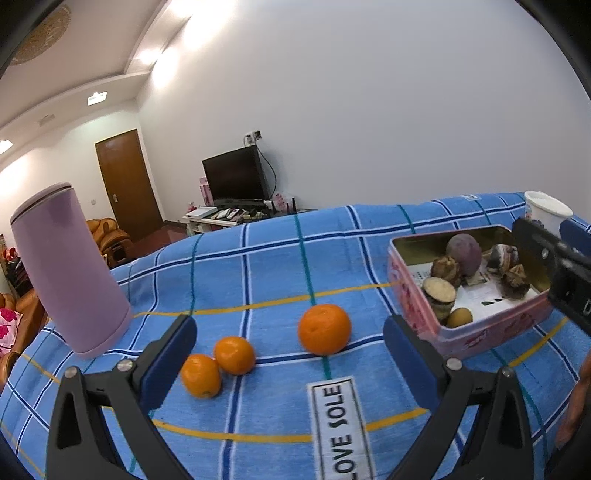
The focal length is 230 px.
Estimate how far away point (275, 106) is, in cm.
138.7
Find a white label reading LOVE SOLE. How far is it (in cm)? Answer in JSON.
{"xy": [342, 424], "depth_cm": 12.1}
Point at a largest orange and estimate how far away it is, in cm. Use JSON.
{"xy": [324, 330], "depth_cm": 17.4}
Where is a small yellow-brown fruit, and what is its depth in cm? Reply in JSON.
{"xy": [460, 318], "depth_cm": 14.8}
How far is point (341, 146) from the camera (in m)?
1.259
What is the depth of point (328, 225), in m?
0.302
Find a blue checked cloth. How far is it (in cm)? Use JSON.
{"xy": [258, 274], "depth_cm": 28.7}
